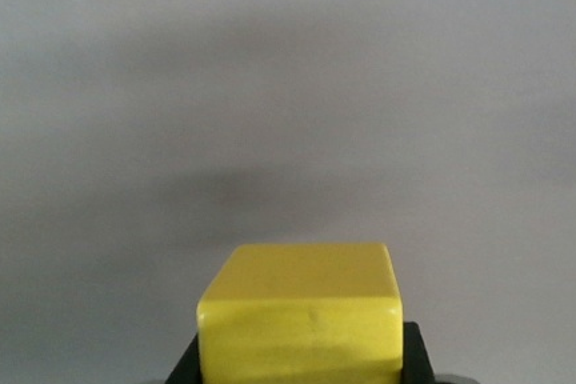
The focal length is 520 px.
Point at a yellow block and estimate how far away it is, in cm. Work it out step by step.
Location: (299, 322)
Edges: (202, 361), (402, 361)
Apparent span = 402 - 202 = 200 px
Physical span ≈ 4.8 cm
Depth = focal length * physical span / apparent span = 520 * 4.8 / 200 = 12.5 cm
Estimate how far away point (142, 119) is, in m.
0.310
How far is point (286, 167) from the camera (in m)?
0.322
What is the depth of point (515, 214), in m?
0.333
